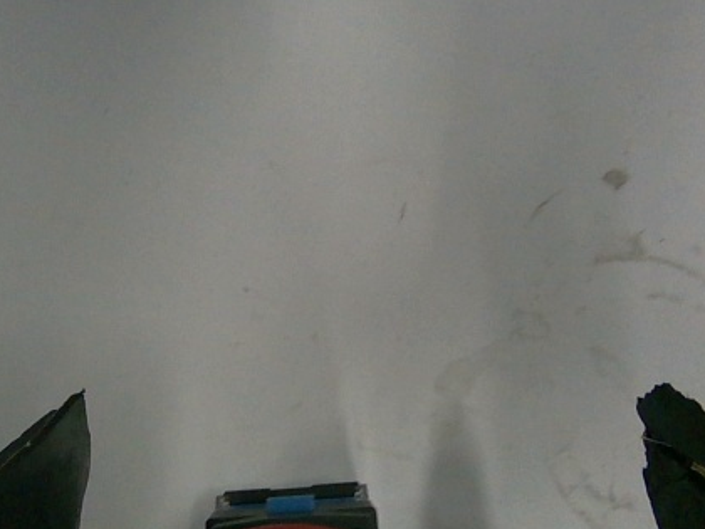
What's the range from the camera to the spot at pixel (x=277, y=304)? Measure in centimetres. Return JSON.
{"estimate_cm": 14.8}

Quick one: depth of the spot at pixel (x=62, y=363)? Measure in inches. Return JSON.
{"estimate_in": 5.6}

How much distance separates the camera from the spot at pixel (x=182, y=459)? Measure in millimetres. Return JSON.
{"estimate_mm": 138}

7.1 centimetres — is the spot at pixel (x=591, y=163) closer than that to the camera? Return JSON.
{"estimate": false}

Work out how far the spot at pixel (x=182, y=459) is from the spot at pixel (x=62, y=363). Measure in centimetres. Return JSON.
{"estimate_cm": 3.4}

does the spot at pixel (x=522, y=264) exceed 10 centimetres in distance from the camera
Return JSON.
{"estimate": true}

